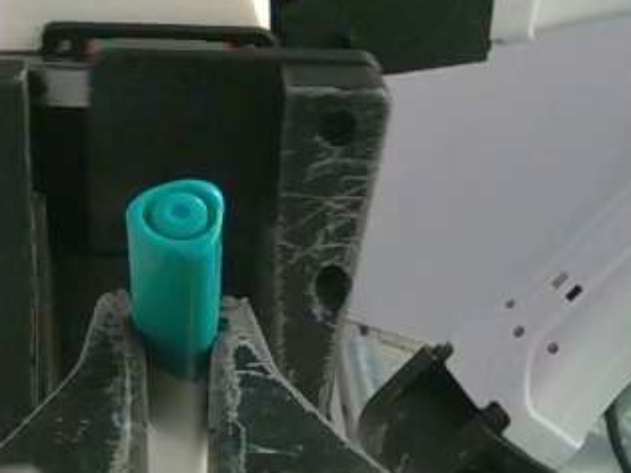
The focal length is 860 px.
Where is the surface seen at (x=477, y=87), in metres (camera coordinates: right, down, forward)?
(0.123, -0.117, 0.691)

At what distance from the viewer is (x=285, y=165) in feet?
0.559

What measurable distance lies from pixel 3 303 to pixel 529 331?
0.964ft

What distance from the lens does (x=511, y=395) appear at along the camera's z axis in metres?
0.400

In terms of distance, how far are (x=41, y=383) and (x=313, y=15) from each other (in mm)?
129

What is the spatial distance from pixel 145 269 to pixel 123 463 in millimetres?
33

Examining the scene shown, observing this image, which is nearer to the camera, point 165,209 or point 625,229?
point 165,209

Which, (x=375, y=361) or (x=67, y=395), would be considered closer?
(x=67, y=395)

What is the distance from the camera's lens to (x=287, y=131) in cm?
16.8

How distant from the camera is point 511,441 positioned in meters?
0.401

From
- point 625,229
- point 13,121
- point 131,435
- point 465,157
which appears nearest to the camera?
point 131,435

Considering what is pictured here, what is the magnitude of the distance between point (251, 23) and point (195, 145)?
0.029m

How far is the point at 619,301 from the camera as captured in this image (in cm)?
39.4

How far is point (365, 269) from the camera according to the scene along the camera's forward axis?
0.752 meters

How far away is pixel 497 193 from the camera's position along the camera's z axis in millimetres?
732

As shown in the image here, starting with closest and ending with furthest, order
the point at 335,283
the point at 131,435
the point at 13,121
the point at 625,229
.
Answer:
the point at 131,435, the point at 13,121, the point at 335,283, the point at 625,229

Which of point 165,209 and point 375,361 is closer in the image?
point 165,209

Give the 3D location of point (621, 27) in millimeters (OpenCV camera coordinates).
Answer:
(227, -158, 682)

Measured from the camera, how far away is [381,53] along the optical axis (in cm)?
25.7

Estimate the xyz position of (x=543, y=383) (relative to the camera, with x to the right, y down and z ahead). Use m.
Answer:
(0.098, 0.065, 0.398)

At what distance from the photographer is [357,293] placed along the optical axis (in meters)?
0.761

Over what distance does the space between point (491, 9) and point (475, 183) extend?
45.9 centimetres

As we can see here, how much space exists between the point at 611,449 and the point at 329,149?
647 millimetres
